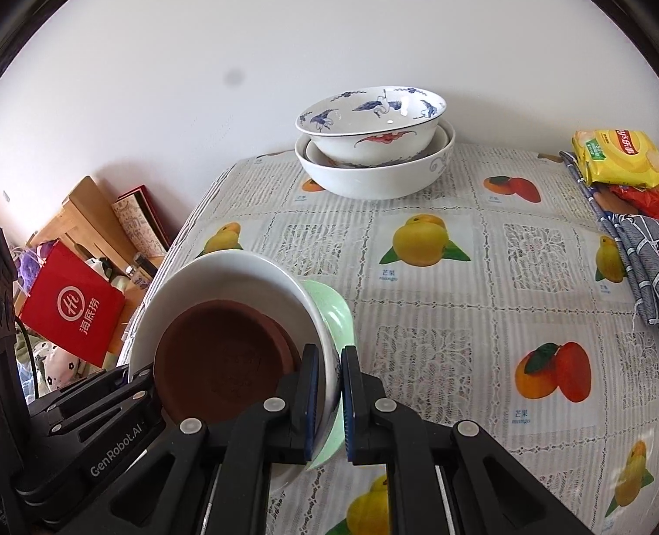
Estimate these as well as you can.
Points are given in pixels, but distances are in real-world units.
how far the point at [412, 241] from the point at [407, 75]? 27.2 centimeters.
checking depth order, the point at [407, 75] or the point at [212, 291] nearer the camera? The point at [212, 291].
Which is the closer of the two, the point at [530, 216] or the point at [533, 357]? The point at [533, 357].
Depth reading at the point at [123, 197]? 56.2 centimeters.
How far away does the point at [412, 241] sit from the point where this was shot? 25.2 centimeters.
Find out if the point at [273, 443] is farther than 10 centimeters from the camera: No.
